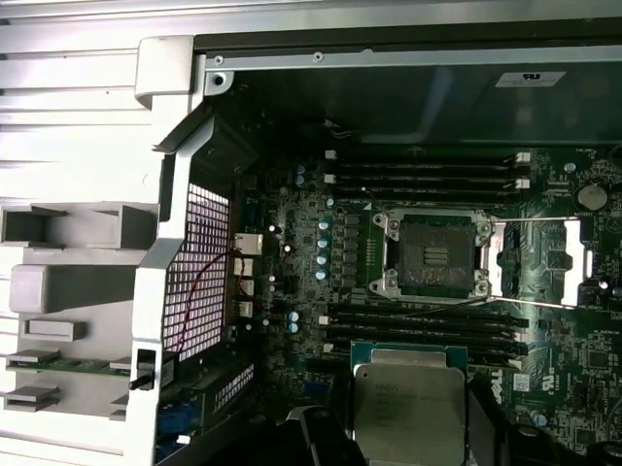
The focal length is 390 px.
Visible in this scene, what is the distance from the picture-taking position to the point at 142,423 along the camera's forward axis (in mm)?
179

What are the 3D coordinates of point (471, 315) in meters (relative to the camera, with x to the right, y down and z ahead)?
(0.118, 0.054, 0.280)

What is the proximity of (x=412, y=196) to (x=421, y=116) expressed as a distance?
65 millimetres

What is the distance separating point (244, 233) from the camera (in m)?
0.308

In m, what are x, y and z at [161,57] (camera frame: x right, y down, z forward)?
(-0.073, -0.090, 0.189)

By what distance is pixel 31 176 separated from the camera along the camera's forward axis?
0.379 meters

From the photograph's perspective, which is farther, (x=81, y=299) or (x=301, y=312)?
(x=301, y=312)

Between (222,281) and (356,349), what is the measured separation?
5.50 inches

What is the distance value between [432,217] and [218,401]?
19.6 centimetres

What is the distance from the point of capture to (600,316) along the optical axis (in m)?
0.267

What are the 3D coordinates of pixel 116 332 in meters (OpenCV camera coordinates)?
(-0.174, 0.083, 0.345)

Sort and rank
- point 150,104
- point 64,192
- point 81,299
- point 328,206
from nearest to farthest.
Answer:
point 150,104 < point 81,299 < point 328,206 < point 64,192

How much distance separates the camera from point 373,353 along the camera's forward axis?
0.515 feet

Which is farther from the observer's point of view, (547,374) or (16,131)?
(16,131)

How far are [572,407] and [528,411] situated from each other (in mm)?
29

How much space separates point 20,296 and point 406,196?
261mm

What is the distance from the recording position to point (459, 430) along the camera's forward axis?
0.140 meters

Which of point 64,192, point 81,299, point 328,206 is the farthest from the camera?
point 64,192

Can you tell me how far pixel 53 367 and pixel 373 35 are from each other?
36.4 centimetres

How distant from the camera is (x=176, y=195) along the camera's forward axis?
19.8cm

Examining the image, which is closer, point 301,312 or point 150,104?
point 150,104

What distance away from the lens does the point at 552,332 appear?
270 millimetres

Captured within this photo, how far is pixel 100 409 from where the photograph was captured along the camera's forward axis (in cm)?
34.2
